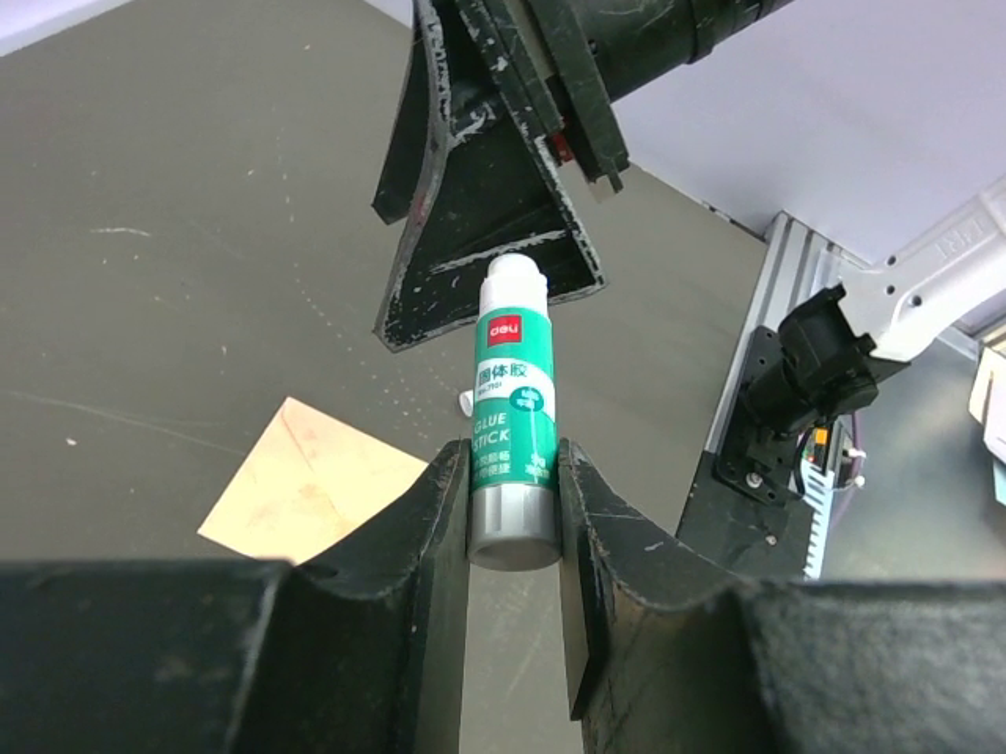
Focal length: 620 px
Q: Looking at the green-and-white glue stick at (514, 440), how wide is it?
A: 19 mm.
Q: please estimate depth for the envelope at (316, 475)
A) 431 mm B) 188 mm C) 284 mm
A: A
Q: How far is the green-and-white glue stick at (514, 440) from where the picture was taken?
A) 88 mm B) 138 mm
A: B
